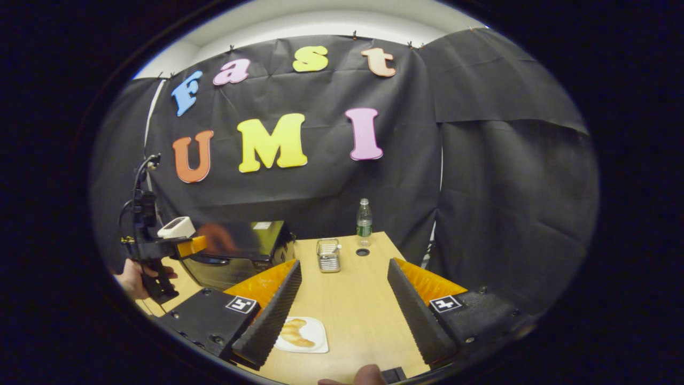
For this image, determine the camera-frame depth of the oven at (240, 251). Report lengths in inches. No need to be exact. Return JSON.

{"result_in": 14}

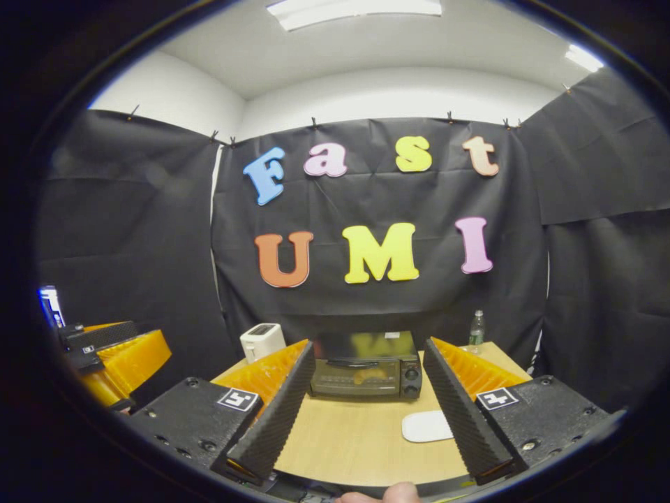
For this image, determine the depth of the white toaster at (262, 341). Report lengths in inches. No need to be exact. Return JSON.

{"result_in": 31}

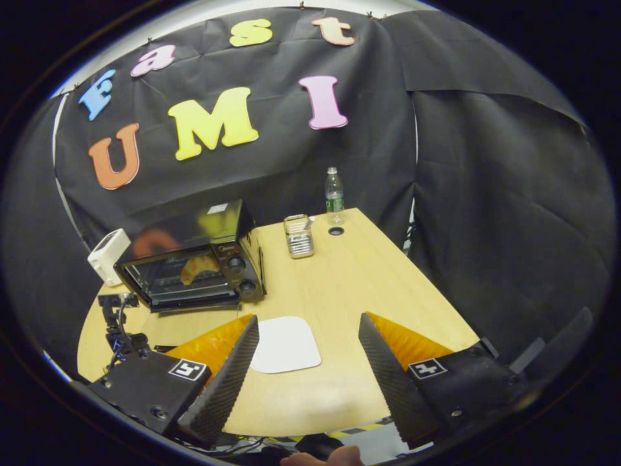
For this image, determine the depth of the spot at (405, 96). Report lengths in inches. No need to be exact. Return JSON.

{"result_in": 28}

